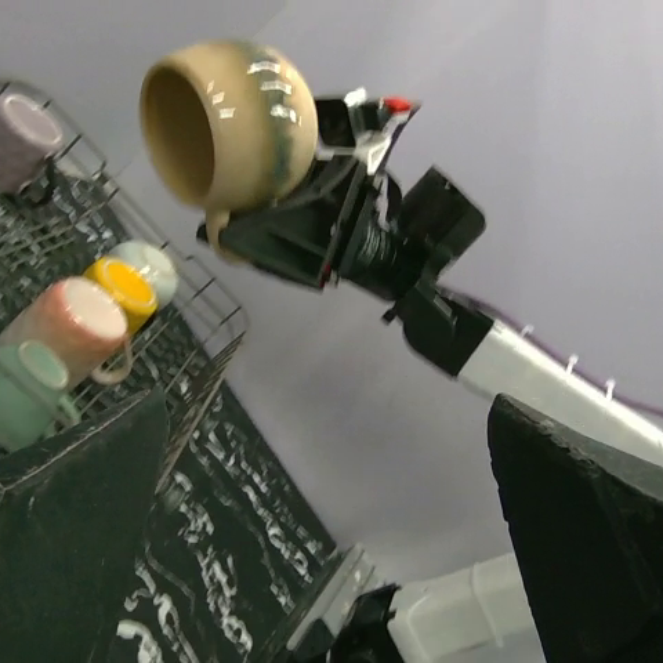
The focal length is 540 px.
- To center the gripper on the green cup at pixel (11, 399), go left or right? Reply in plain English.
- Left, as far as I can tell.
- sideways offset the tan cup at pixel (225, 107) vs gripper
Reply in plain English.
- Just about 5.6 centimetres to the left.
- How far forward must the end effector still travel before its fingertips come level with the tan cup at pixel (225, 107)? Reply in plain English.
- 19.7 centimetres from the fingertips.
